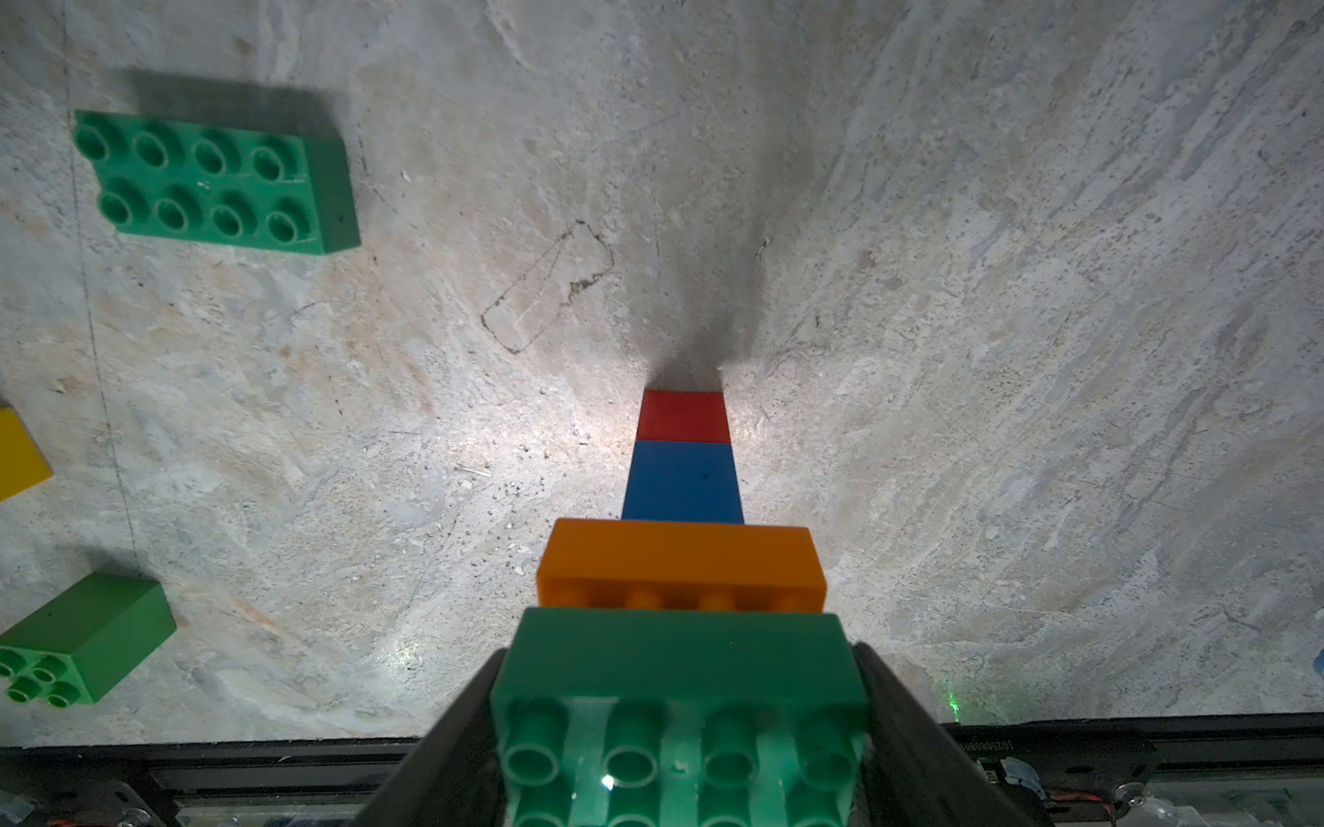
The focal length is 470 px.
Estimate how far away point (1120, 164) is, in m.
0.15
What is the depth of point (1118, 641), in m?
0.24
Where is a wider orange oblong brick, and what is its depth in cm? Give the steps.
Pixel: (614, 564)
Endpoints: (541, 562), (821, 568)
Size in pixels = √((821 - 541)² + (568 - 562)²) = 280 px
Real size ≈ 6.2 cm
Depth = focal length · real size / size in pixels = 470 · 6.2 / 280 = 10.4 cm
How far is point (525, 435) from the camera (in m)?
0.20
